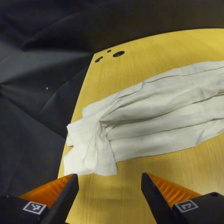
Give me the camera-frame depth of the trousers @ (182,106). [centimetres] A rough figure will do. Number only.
21
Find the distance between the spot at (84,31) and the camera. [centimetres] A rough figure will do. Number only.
48
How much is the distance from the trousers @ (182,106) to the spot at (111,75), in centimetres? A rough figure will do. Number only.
27
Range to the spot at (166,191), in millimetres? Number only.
88
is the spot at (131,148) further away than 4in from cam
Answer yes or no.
Yes.
